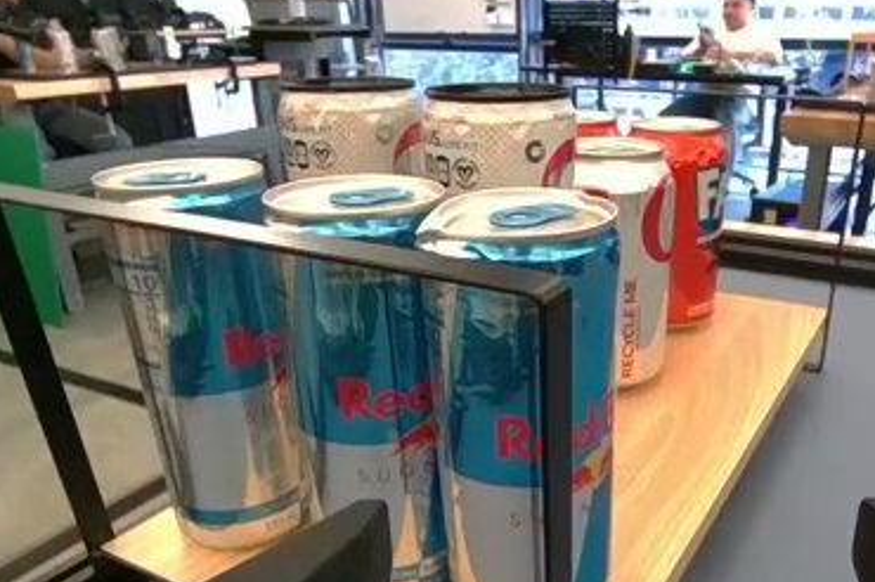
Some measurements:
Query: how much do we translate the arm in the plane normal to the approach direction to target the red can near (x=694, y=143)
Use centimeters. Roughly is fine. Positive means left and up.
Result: -7, 5
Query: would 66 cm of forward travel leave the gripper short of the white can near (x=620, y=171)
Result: no
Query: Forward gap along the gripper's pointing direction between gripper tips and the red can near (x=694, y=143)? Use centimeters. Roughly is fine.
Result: 35
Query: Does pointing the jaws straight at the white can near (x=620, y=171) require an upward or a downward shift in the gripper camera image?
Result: up
